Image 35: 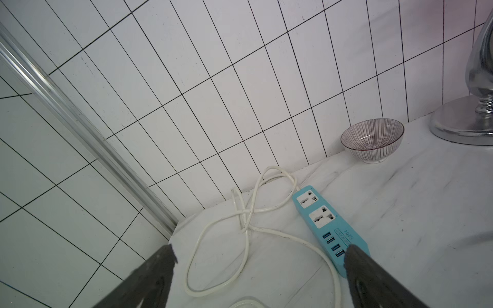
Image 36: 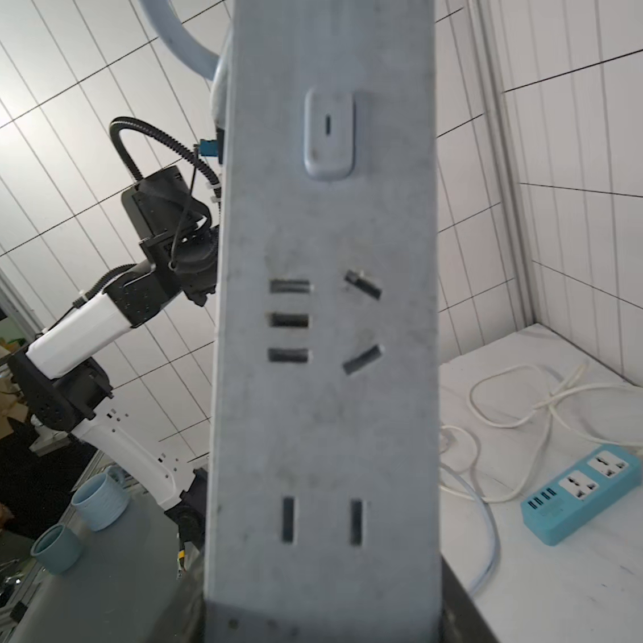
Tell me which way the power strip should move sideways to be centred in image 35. Left.
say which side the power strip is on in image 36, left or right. Right.
